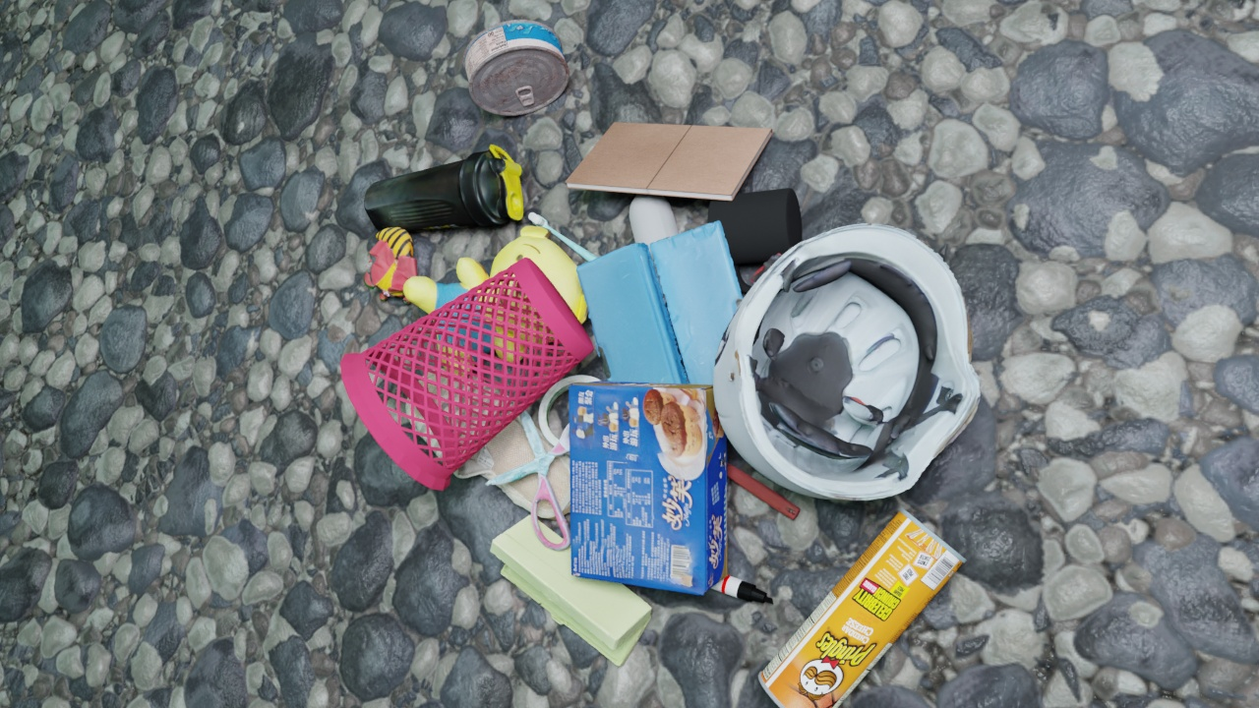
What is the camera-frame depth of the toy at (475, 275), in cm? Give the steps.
Opposite edges: (402, 289), (586, 302)
Real span across the view ≈ 22.7 cm
Span in the image = √((586 − 402)² + (302 − 289)²) = 184 px
Focal length ≈ 900 px
Depth = focal length × real span / span in the image = 900 × 22.7 / 184 = 111.0 cm
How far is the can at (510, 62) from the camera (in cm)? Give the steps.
Opposite edges: (464, 70), (569, 70)
Real span across the view ≈ 13.4 cm
Span in the image = 569 − 464 = 105 px
Depth = focal length × real span / span in the image = 900 × 13.4 / 105 = 114.9 cm
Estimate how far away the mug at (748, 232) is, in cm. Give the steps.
Opposite edges: (707, 219), (801, 219)
Real span across the view ≈ 10.5 cm
Span in the image = 801 − 707 = 94 px
Depth = focal length × real span / span in the image = 900 × 10.5 / 94 = 100.5 cm
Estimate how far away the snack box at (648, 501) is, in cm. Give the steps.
Opposite edges: (648, 384), (648, 587)
Real span across the view ≈ 21.1 cm
Span in the image = 587 − 384 = 203 px
Depth = focal length × real span / span in the image = 900 × 21.1 / 203 = 93.5 cm
